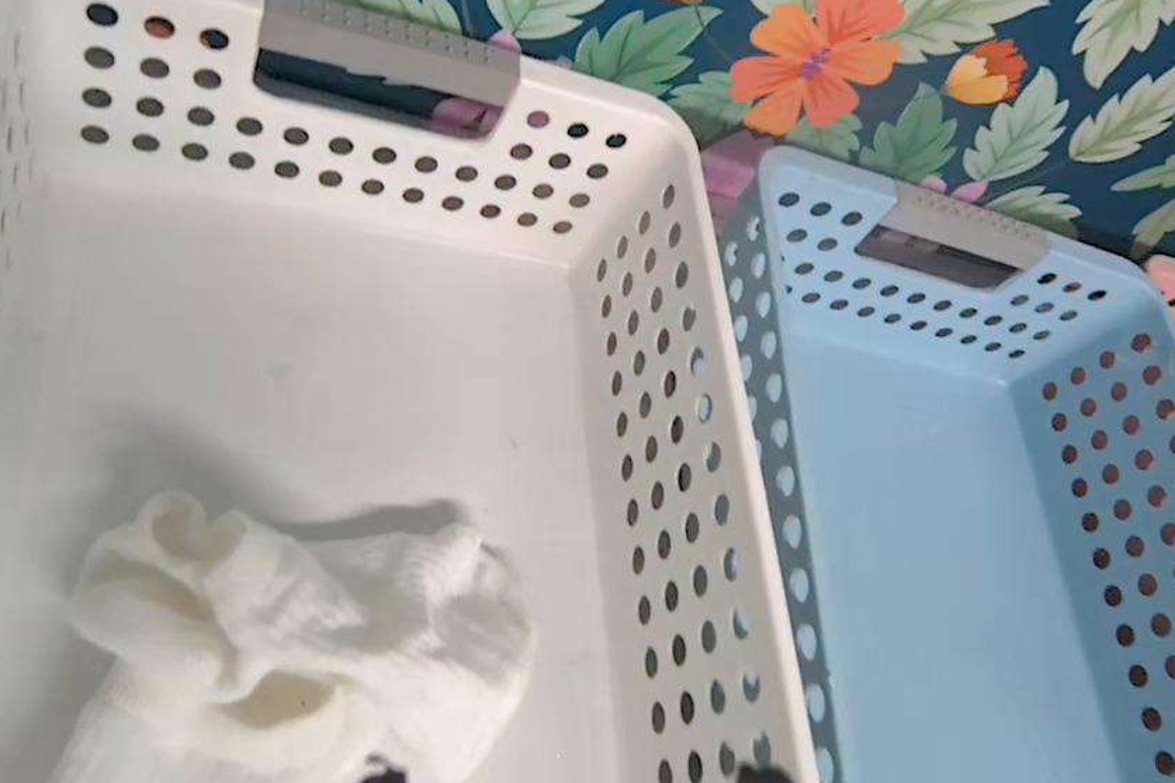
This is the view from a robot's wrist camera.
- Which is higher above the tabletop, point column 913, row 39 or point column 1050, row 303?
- Point column 913, row 39 is higher.
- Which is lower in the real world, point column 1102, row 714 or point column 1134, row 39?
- It's point column 1102, row 714.
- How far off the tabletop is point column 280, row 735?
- Its height is 4 centimetres.
